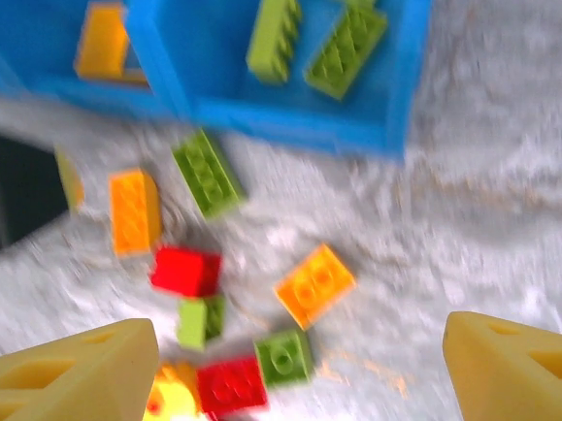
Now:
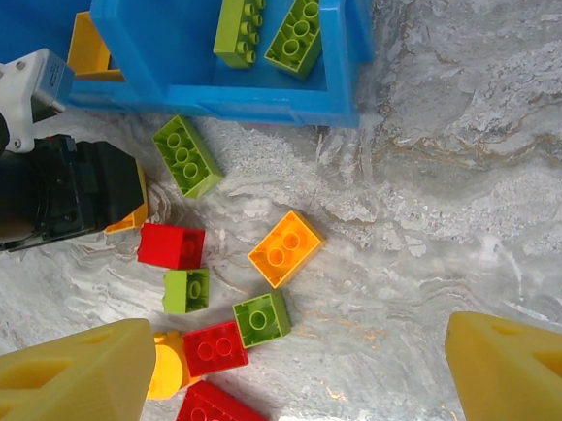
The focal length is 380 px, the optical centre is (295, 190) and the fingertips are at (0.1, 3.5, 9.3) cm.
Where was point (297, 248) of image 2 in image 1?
[328, 286]
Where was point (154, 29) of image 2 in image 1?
[189, 38]
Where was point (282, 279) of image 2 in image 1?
[310, 319]
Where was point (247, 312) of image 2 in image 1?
[270, 351]
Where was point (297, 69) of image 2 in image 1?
[337, 92]
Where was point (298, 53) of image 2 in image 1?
[340, 76]
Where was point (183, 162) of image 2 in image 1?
[204, 180]
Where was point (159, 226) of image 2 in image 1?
[177, 250]
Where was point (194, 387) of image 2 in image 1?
out of view
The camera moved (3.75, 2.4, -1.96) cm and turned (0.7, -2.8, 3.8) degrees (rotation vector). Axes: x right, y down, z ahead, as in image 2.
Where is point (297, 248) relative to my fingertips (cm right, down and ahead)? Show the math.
In image 1: (328, 286)
Lens distortion: small
Corrected for the turn = (328, 286) rotated by (-0.7, 2.8, -3.8) degrees = (353, 288)
Disparity in x = 353 − 297 = 56 px
Pixels from centre = 353 − 295 = 58 px
Depth = (focal length × move right − pixels from centre × move ahead) ÷ disparity = (380 × 3.75 − 58 × (-1.96)) ÷ 56 = (1425 − (-113.68)) ÷ 56 = 1538.68 ÷ 56 = 27.5 cm
Right of the camera = (x − centre x) × depth ÷ focal length = (297 − 295) × 27.5 ÷ 380 = 0.1 cm
Down from the camera = (y − centre y) × depth ÷ focal length = (248 − 190) × 27.5 ÷ 380 = 4.2 cm
Offset = (right, down, depth) − fingertips = (0.1, 4.2, 27.5) − (0.1, 3.5, 9.3) = (0.0, 0.7, 18.2) cm
Between the fingers? no
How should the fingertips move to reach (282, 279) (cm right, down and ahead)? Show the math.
In image 1: (310, 319)
Lens distortion: small
Corrected for the turn = (310, 319) rotated by (-0.7, 2.8, -3.8) degrees = (337, 323)
Disparity in x = 337 − 282 = 55 px
Pixels from centre = 337 − 295 = 42 px
Depth = (focal length × move right − pixels from centre × move ahead) ÷ disparity = (380 × 3.75 − 42 × (-1.96)) ÷ 55 = (1425 − (-82.32)) ÷ 55 = 1507.32 ÷ 55 = 27.4 cm
Right of the camera = (x − centre x) × depth ÷ focal length = (282 − 295) × 27.4 ÷ 380 = -0.9 cm
Down from the camera = (y − centre y) × depth ÷ focal length = (279 − 190) × 27.4 ÷ 380 = 6.4 cm
Offset = (right, down, depth) − fingertips = (-0.9, 6.4, 27.4) − (0.1, 3.5, 9.3) = (-1.0, 2.9, 18.1) cm
Between the fingers? no
